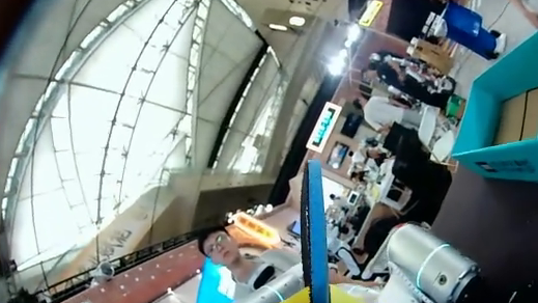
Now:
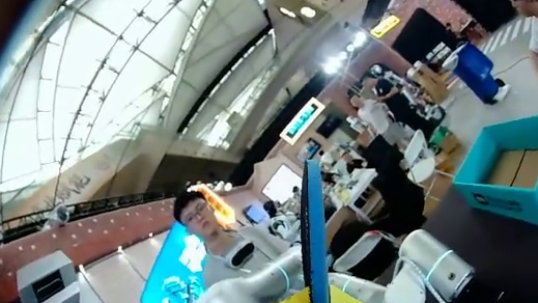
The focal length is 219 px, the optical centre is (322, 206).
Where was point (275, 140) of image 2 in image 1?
[303, 152]
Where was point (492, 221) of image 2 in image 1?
[507, 190]
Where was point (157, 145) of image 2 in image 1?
[190, 185]
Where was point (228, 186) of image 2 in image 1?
[268, 207]
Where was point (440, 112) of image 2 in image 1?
[449, 82]
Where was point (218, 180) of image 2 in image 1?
[257, 204]
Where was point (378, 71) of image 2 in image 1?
[377, 58]
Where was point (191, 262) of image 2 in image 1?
[229, 290]
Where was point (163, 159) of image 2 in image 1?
[199, 197]
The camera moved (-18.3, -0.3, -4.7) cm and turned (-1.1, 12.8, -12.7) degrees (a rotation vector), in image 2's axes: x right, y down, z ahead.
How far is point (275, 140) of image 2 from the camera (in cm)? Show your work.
In image 1: (303, 152)
Lens distortion: small
Without the rotation = (303, 152) rotated by (1.1, -12.8, 12.7) degrees = (266, 137)
Shift in x = 266 - 275 = -9 px, too small to triangulate
Estimated depth ≈ 696.4 cm
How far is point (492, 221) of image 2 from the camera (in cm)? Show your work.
In image 1: (507, 190)
Lens distortion: too large to triangulate
Estimated depth ≈ 54.9 cm
